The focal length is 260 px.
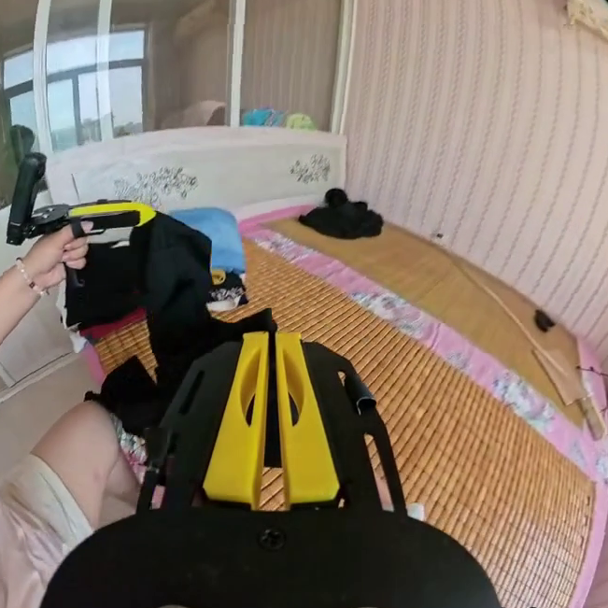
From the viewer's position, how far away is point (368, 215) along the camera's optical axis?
1.583m

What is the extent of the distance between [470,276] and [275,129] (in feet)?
4.199

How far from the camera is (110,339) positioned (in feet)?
2.181

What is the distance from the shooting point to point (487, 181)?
1.242 metres

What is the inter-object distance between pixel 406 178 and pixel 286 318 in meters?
1.333

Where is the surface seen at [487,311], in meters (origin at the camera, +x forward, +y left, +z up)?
(1.049, -0.833, -0.012)

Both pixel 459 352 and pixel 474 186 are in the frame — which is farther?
pixel 474 186

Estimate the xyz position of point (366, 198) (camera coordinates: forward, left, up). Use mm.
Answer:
(1784, -445, 742)

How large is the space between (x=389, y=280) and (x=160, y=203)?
3.437 ft

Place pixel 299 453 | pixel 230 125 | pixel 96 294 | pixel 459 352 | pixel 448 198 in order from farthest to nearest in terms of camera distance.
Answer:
pixel 448 198
pixel 230 125
pixel 459 352
pixel 96 294
pixel 299 453

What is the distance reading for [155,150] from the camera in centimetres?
90.5

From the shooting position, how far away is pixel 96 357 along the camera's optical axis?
624 mm

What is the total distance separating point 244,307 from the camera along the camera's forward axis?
835mm

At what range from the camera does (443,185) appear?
142.8 centimetres

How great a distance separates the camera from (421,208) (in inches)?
62.05

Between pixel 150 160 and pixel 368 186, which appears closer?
pixel 150 160

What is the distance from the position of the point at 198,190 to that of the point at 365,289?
0.874 metres

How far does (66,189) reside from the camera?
2.292 feet

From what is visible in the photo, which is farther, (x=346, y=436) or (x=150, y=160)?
(x=150, y=160)

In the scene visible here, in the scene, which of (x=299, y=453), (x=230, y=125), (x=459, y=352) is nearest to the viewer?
(x=299, y=453)

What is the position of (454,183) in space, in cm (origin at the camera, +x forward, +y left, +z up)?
(138.0, -90.0, 72.9)

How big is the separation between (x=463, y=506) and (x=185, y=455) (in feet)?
2.166

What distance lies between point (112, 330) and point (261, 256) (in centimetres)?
66.2
